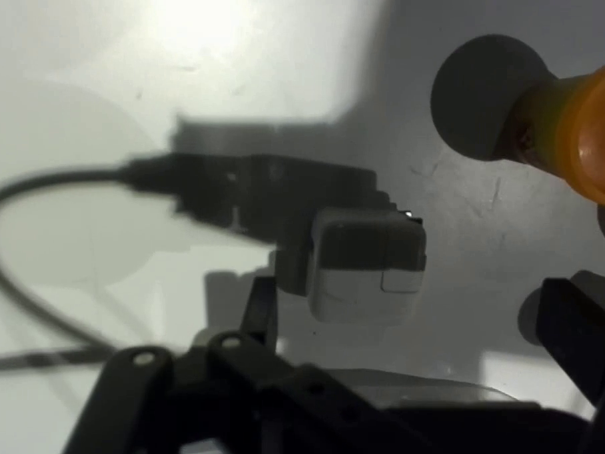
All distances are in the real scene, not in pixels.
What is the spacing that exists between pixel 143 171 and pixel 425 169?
4.76 inches

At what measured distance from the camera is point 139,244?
0.21 meters

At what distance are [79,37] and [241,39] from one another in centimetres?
6.1

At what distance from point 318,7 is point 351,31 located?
1.6cm

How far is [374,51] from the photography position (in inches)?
7.89

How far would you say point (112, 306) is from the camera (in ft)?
0.72

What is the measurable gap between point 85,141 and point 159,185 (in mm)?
33

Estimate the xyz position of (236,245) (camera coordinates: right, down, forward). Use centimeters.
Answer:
(-2.9, 0.8, 21.7)

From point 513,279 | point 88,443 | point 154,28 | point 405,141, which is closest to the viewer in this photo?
point 88,443

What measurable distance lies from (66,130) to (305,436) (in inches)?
6.52

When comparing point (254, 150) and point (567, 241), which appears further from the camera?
point (567, 241)

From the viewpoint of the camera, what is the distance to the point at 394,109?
0.21 meters

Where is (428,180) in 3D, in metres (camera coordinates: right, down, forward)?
(0.057, -0.021, 0.217)

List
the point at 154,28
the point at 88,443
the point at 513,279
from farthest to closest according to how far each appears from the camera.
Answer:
the point at 513,279 → the point at 154,28 → the point at 88,443

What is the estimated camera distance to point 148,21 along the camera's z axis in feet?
0.62

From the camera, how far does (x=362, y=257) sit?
19.1 cm

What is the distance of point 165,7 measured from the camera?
189mm

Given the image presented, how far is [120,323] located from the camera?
22.1cm

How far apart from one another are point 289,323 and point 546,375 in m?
0.14

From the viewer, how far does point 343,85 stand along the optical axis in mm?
203

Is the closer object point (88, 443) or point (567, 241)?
point (88, 443)

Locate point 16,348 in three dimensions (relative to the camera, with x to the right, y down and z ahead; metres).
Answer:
(-0.126, 0.054, 0.220)
